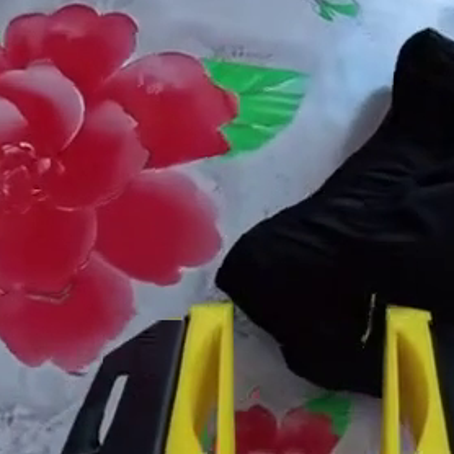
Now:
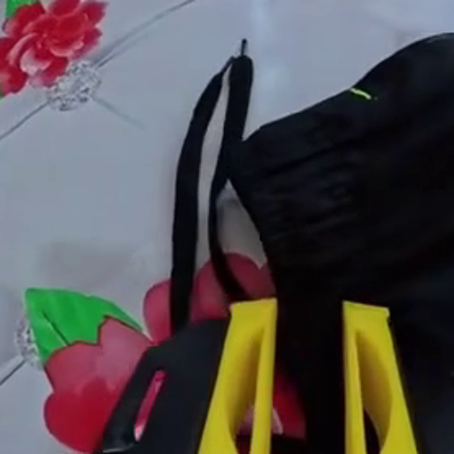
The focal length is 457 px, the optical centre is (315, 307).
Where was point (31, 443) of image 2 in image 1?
out of view
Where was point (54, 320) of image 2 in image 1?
out of view
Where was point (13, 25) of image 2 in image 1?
out of view
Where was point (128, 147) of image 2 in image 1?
out of view
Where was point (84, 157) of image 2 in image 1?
out of view
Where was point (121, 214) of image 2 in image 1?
out of view
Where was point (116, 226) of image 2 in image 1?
out of view
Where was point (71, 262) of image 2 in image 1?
out of view
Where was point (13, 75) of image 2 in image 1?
out of view
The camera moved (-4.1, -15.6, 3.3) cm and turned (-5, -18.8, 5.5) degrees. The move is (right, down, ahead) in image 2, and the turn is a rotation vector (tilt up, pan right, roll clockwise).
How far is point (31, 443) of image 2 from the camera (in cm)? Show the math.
Match in image 1: out of view, so can't triangulate
Estimated depth ≈ 18.2 cm
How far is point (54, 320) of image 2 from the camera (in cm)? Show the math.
Match in image 1: out of view, so can't triangulate
Estimated depth ≈ 18.9 cm
